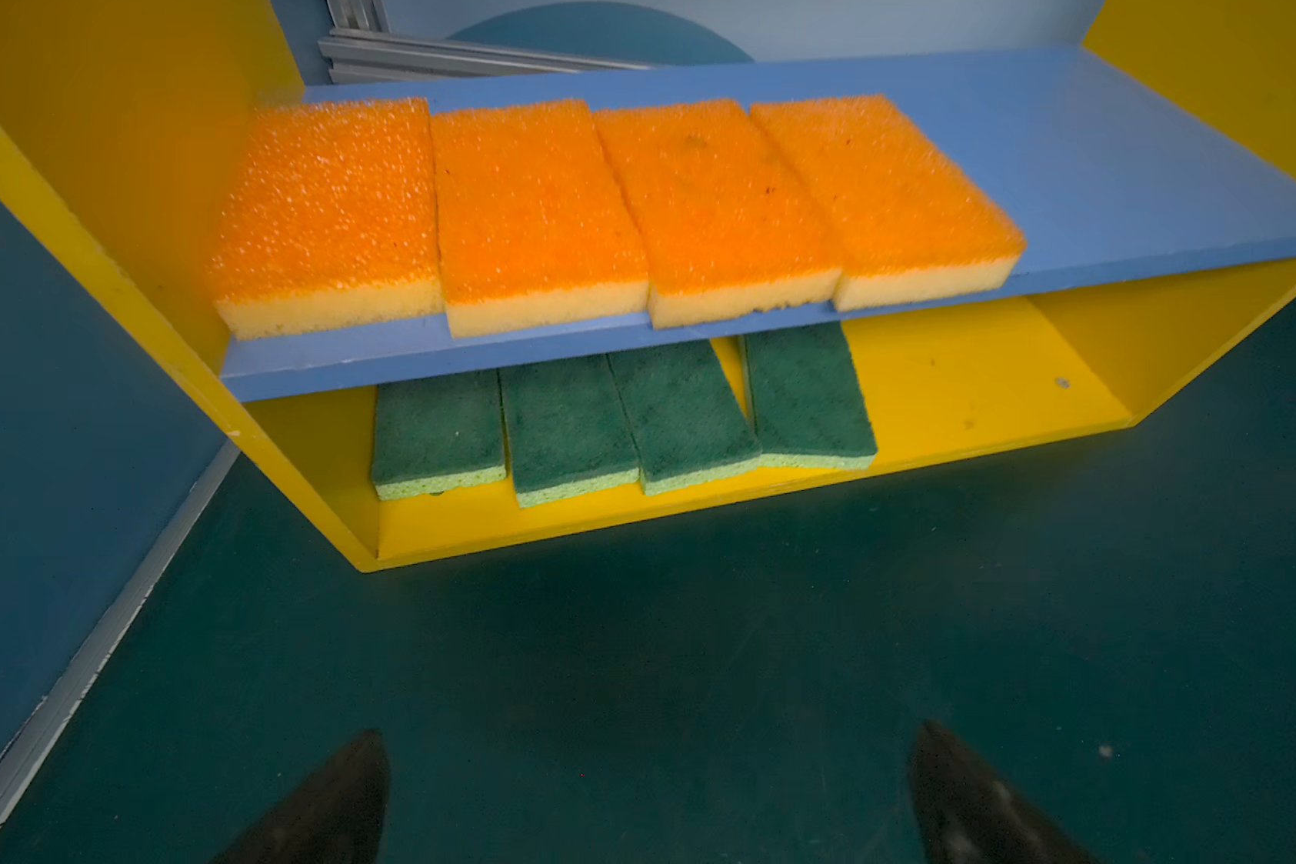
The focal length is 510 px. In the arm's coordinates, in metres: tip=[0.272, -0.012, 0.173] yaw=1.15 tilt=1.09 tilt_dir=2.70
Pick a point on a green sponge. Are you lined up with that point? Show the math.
Green sponge: at (686, 419)
Going straight down, the gripper lands at: (626, 813)
Offset right in the picture ≈ 0.031 m
Offset up in the picture ≈ 0.177 m
Picture right, in the arm's axes = (cos(yaw), sin(yaw)) = (cos(1.15), sin(1.15)) = (0.408, 0.913)
Picture up, in the arm's axes = (-sin(yaw), cos(yaw)) = (-0.913, 0.408)
Move = offset right × picture right + offset up × picture up = 0.031 × (0.408, 0.913) + 0.177 × (-0.913, 0.408) = (-0.149, 0.101) m
Goal = tip + move = (0.272, -0.012) + (-0.149, 0.101) = (0.123, 0.089) m
Distance to move = √((-0.149)² + 0.101²) = 0.180 m
Lined up (within 0.02 m)? 0.180 ≥ 0.02, so no
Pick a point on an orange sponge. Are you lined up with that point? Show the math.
Orange sponge: at (927, 237)
Going straight down, the gripper lands at: (626, 813)
Offset right in the picture ≈ 0.106 m
Offset up in the picture ≈ 0.156 m
Picture right, in the arm's axes = (cos(yaw), sin(yaw)) = (cos(1.15), sin(1.15)) = (0.408, 0.913)
Picture up, in the arm's axes = (-sin(yaw), cos(yaw)) = (-0.913, 0.408)
Move = offset right × picture right + offset up × picture up = 0.106 × (0.408, 0.913) + 0.156 × (-0.913, 0.408) = (-0.099, 0.160) m
Goal = tip + move = (0.272, -0.012) + (-0.099, 0.160) = (0.173, 0.148) m
Distance to move = √((-0.099)² + 0.160²) = 0.188 m
Lined up (within 0.02 m)? 0.188 ≥ 0.02, so no
